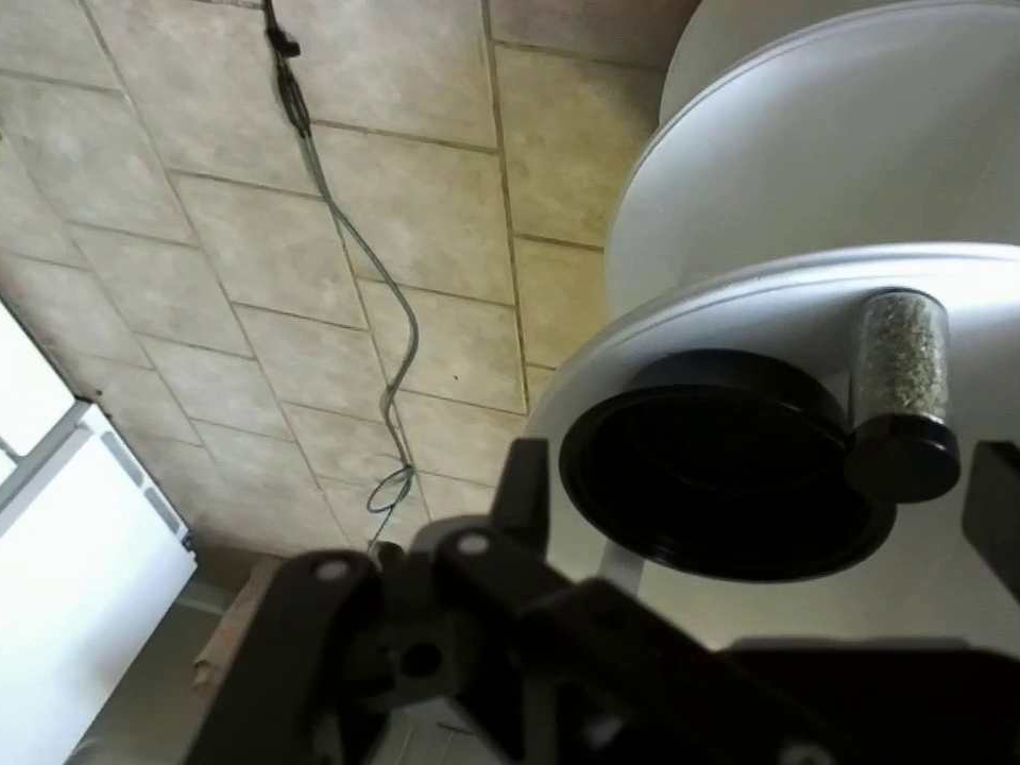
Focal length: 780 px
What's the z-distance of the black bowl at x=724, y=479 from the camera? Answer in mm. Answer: Around 492 mm.
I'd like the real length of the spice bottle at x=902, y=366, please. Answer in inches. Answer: around 3.8 in
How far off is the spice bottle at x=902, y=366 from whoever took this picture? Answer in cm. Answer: It's about 32.4 cm away.
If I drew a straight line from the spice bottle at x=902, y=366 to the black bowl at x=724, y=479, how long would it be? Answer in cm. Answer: Looks like 18.7 cm.
